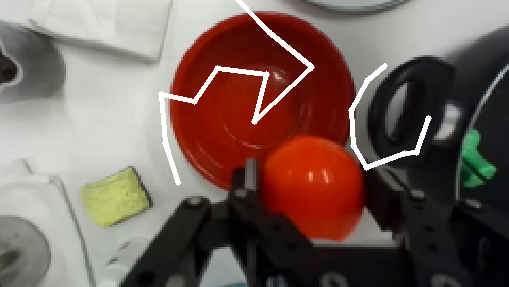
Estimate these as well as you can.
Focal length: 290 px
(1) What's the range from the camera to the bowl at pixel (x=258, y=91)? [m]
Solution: 0.305
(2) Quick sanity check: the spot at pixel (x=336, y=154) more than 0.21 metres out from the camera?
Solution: No.
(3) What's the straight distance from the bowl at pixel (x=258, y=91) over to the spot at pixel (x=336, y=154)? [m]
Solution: 0.172
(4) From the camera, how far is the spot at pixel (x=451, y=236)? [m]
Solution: 0.094
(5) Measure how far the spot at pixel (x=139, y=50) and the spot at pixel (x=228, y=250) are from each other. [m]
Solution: 0.239
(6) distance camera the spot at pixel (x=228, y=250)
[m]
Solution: 0.346
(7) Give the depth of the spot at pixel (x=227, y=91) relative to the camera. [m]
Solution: 0.306
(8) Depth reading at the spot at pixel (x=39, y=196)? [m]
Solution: 0.321
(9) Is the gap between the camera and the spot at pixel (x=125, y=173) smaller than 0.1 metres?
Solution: No.
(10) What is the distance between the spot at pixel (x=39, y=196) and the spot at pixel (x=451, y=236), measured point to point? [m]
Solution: 0.377
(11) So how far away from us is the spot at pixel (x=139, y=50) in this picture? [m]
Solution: 0.282
